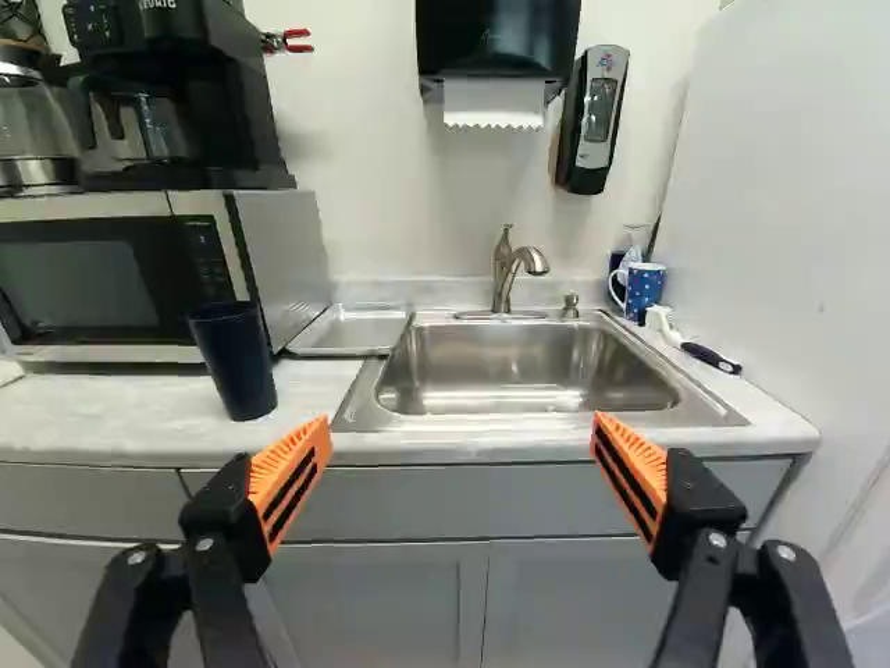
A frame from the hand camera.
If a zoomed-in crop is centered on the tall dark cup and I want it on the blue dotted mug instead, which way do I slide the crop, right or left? right
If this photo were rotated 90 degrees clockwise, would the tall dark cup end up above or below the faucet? above
